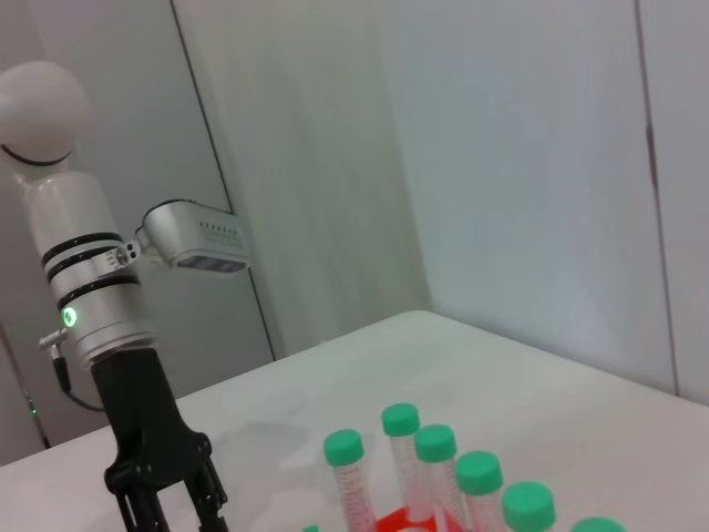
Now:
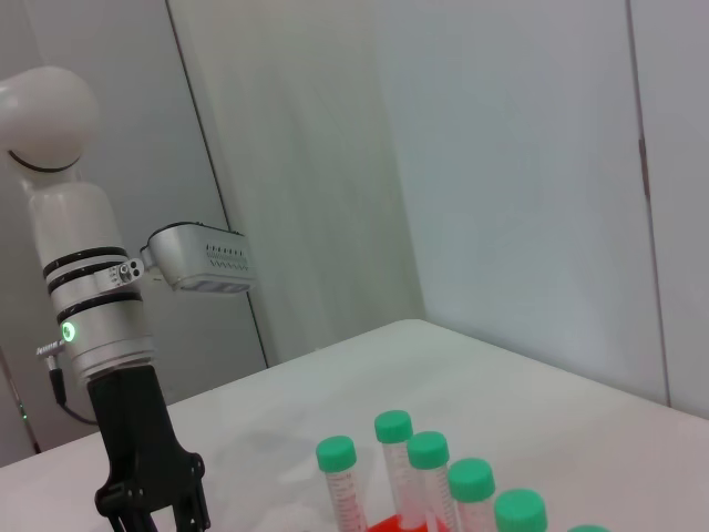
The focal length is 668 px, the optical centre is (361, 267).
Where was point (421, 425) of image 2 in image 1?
[428, 417]
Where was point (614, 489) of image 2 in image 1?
[622, 480]
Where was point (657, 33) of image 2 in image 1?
[664, 20]
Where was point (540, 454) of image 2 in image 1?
[547, 446]
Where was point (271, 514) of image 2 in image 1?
[279, 507]
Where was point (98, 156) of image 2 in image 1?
[102, 150]
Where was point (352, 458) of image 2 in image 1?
[360, 451]
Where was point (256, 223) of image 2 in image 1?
[261, 215]
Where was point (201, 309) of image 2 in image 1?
[206, 302]
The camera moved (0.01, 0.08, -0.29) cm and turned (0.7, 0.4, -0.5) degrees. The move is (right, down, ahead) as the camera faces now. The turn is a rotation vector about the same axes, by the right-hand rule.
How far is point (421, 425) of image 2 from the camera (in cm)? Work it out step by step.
Match in image 1: (428, 417)
Lens distortion: small
Without the rotation = (428, 417) rotated by (-0.7, -0.4, 0.5) degrees = (422, 426)
Shift in x = 422 - 421 = 1 px, too small to triangulate
Depth by eye ≈ 63.1 cm
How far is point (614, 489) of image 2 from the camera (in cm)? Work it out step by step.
Match in image 1: (622, 480)
Lens distortion: small
Without the rotation = (622, 480) rotated by (-0.7, -0.4, 0.5) degrees = (616, 491)
Shift in x = 616 - 614 = 2 px, too small to triangulate
Depth by eye ≈ 48.6 cm
